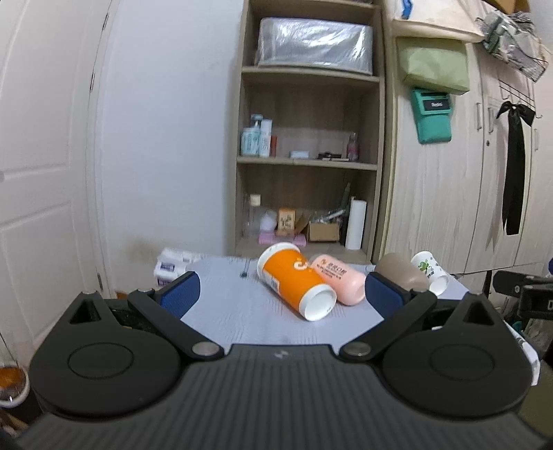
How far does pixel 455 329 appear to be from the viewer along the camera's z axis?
0.058 meters

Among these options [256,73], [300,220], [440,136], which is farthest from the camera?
[300,220]

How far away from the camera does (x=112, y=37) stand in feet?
3.211

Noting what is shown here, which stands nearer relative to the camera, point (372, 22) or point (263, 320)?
point (263, 320)

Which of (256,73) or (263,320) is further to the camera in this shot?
(256,73)

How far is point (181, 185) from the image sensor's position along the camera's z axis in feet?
3.912

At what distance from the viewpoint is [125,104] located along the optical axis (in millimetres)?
1098

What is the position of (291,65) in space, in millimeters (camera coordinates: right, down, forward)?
(39, -478, 732)

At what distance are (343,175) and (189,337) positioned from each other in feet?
3.552

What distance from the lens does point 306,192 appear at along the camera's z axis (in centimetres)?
111.0

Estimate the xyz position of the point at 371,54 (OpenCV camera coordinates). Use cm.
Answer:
(31.4, -54.5, 72.3)

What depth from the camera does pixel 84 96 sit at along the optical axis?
3.053ft

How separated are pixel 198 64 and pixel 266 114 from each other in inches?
17.88

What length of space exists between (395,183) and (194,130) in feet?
2.975

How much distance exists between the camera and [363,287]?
1.320ft

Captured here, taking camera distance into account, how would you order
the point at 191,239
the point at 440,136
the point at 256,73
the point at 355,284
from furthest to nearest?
the point at 191,239
the point at 256,73
the point at 440,136
the point at 355,284

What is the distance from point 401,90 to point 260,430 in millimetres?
870

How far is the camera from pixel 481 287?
83.0 centimetres

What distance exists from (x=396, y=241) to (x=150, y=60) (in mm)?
1405

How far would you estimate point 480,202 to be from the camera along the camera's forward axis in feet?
2.452

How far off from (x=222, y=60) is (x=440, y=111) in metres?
0.970

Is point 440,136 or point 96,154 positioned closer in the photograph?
point 440,136

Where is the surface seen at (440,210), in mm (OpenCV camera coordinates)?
(550, -12, 762)
